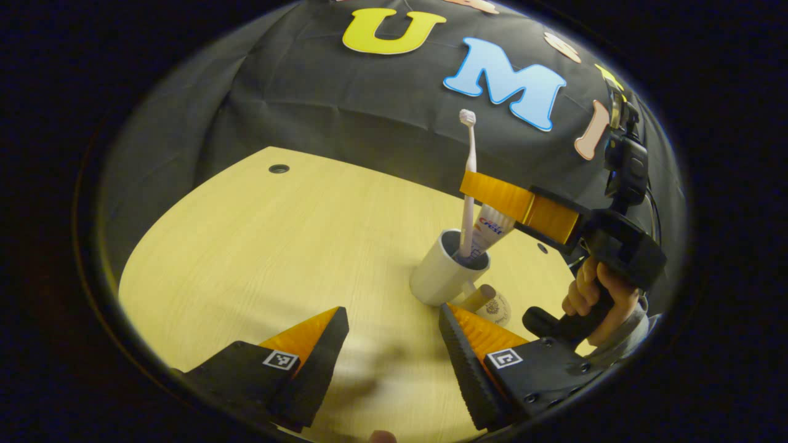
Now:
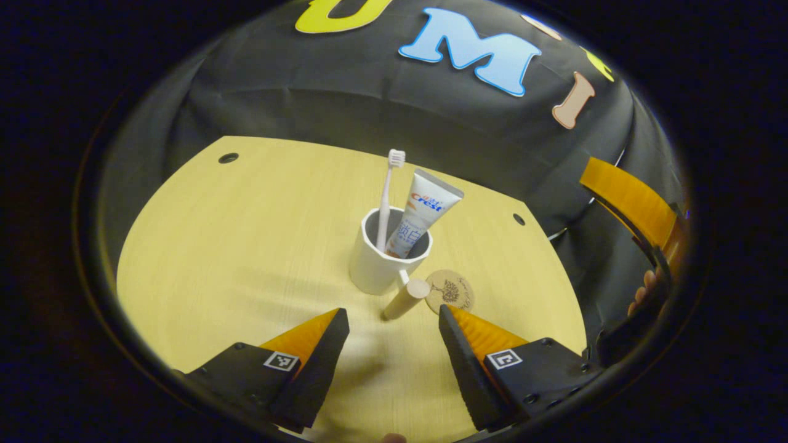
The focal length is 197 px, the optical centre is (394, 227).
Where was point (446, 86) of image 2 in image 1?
[484, 120]
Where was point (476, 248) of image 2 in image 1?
[509, 272]
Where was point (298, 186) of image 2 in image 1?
[353, 206]
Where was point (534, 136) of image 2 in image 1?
[557, 169]
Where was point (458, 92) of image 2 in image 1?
[495, 127]
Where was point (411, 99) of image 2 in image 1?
[453, 133]
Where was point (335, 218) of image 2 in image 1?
[392, 239]
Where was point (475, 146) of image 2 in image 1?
[506, 179]
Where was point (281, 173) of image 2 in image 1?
[334, 191]
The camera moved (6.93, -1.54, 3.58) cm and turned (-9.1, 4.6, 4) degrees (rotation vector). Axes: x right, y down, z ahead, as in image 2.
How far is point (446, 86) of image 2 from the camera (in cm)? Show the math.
Same point in image 1: (484, 120)
Lens distortion: too large to triangulate
Depth ~ 40.0 cm
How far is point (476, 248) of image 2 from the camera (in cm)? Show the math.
Same point in image 1: (509, 272)
Lens distortion: too large to triangulate
Depth ~ 41.0 cm
